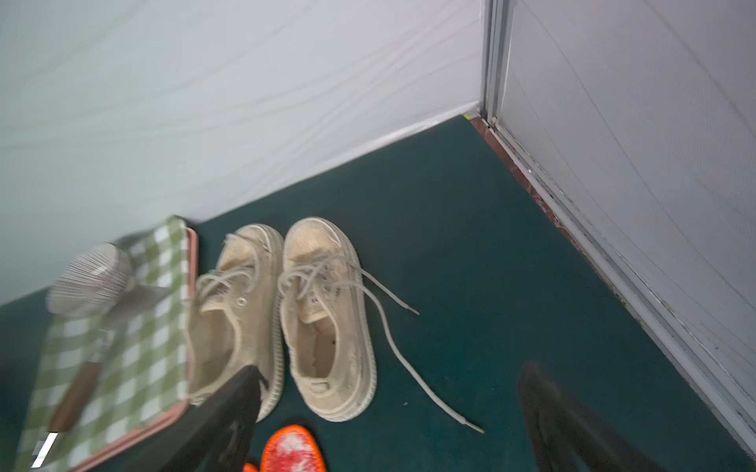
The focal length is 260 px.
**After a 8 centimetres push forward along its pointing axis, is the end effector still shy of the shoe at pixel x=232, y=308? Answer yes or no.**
Yes.

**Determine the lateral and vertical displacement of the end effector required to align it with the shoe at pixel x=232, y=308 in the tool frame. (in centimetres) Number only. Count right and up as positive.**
-18.0, -12.9

